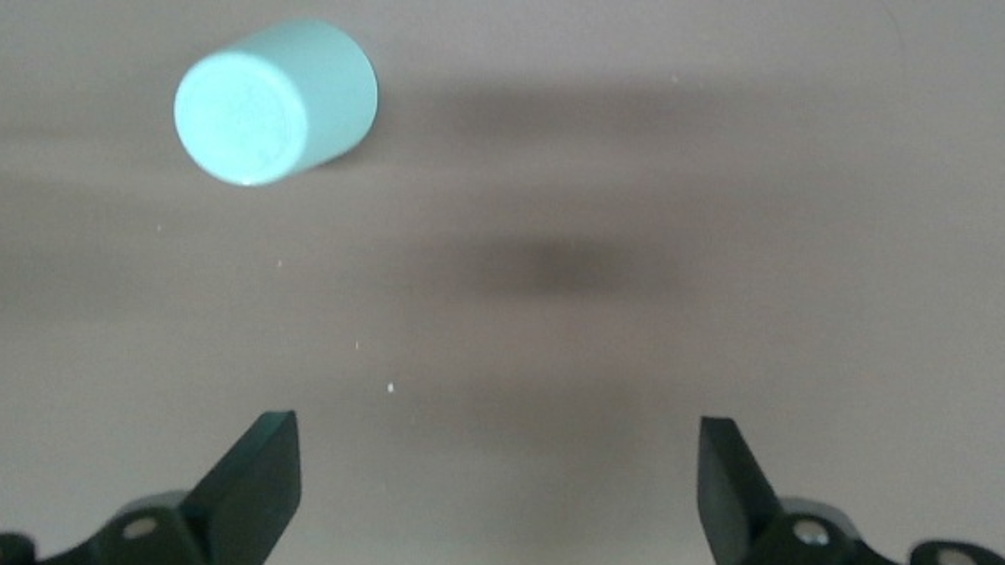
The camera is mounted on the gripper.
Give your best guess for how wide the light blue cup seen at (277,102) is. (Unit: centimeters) 6 centimeters
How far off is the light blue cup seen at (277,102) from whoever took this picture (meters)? 0.28 meters
